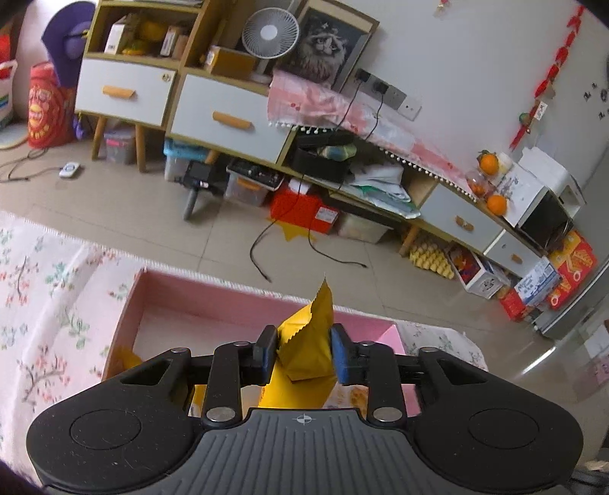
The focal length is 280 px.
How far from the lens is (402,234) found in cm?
123.9

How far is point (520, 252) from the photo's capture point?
1173 mm

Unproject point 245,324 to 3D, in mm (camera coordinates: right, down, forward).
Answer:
(-55, 57, 254)

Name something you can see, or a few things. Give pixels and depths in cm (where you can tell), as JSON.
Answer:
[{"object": "flower-print cloth", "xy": [45, 289]}, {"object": "open pink cardboard box", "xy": [213, 301], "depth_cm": 23.1}, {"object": "crinkly yellow foil snack packet", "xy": [306, 352], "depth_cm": 13.6}]

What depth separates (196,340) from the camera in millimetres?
226

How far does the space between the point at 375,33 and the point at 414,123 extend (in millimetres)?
424

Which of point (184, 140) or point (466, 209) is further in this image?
point (466, 209)

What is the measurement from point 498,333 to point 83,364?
1569mm

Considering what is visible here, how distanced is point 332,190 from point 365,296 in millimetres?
376

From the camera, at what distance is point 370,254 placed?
112.4cm

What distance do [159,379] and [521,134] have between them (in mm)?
1608

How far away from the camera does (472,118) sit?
1.003 metres

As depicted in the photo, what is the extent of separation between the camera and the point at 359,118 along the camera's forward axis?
0.809 metres

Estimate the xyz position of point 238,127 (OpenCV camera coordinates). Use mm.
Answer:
(-199, -405, 765)

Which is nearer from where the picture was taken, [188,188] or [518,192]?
[188,188]

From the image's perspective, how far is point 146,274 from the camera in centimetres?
20.2

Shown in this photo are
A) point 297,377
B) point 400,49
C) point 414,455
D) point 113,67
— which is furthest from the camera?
point 400,49

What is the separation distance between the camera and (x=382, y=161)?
97.2 cm
